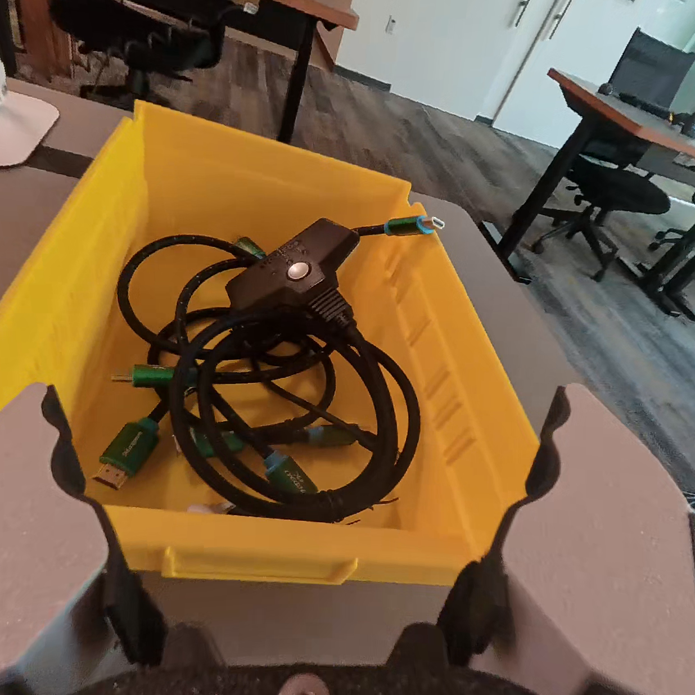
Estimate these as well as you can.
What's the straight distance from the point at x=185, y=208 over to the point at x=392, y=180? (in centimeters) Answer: 16.7 cm
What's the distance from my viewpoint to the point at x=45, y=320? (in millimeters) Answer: 179 mm
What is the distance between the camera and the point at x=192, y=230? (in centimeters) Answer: 37.6 cm
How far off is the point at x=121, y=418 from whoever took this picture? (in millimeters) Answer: 246 mm
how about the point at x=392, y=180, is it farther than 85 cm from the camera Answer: no
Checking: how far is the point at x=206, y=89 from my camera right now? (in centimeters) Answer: 291.4 cm
